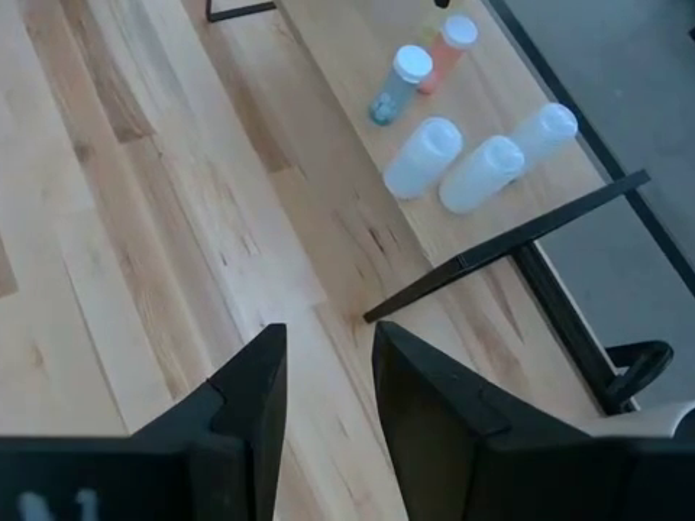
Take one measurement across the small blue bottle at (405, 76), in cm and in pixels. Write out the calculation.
True size ≈ 6.2 cm
Edge pixels: (382, 124), (420, 48)
Size in the image = √((420 − 382)² + (124 − 48)²) = 85 px
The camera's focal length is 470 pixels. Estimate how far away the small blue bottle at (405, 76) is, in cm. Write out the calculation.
Depth = focal length × true size / size in the image = 470 × 6.2 / 85 = 34.3 cm
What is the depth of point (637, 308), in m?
1.55
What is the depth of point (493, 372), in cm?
49.4
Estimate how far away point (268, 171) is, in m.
0.52
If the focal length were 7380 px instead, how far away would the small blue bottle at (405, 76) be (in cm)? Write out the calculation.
Depth = focal length × true size / size in the image = 7380 × 6.2 / 85 = 538.3 cm
